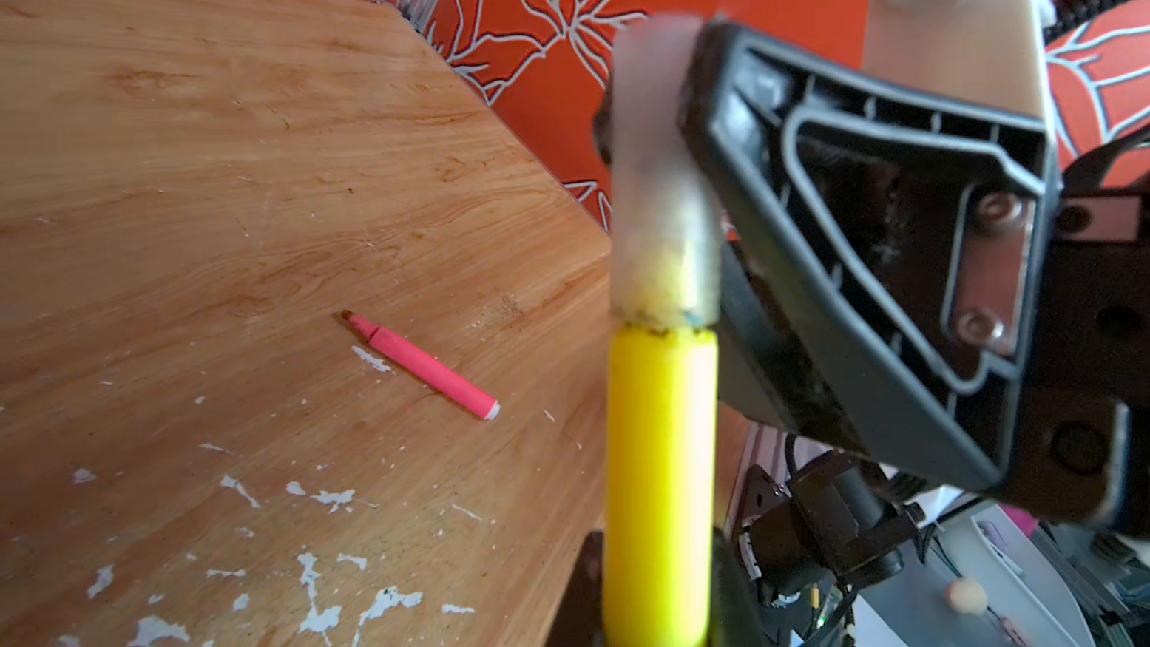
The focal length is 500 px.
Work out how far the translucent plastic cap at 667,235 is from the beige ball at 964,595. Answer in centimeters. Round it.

80

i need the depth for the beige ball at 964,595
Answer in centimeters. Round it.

63

